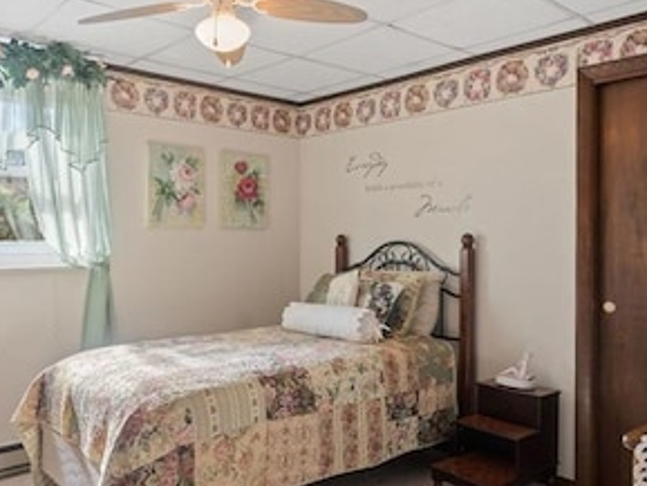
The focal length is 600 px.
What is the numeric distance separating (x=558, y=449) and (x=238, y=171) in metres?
2.77

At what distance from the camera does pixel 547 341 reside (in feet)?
11.4

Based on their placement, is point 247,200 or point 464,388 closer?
point 464,388

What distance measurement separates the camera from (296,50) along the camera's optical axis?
348cm

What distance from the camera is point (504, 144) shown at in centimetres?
364

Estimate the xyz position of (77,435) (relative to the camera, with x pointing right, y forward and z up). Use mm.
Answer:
(-1092, 2554, -849)

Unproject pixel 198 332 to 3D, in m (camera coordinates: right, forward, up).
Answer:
(-0.91, 4.22, -0.64)

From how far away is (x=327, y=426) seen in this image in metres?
2.89

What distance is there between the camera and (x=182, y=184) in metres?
4.15

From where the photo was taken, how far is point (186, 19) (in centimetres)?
296

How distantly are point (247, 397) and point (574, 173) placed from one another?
2116mm

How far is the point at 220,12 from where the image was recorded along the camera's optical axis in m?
2.26

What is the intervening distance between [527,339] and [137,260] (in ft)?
8.11

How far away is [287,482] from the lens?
2.72 meters

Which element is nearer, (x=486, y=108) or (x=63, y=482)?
(x=63, y=482)

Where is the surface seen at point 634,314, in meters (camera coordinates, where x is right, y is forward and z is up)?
(1.58, 3.23, -0.37)

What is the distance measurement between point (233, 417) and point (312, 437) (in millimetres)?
484

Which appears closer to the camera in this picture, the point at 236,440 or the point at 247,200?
the point at 236,440

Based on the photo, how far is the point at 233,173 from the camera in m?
4.47

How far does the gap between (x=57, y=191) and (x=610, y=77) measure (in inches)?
123

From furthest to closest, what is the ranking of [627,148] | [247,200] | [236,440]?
[247,200]
[627,148]
[236,440]

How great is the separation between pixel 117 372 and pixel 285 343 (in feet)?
3.45

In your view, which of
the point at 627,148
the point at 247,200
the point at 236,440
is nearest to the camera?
the point at 236,440
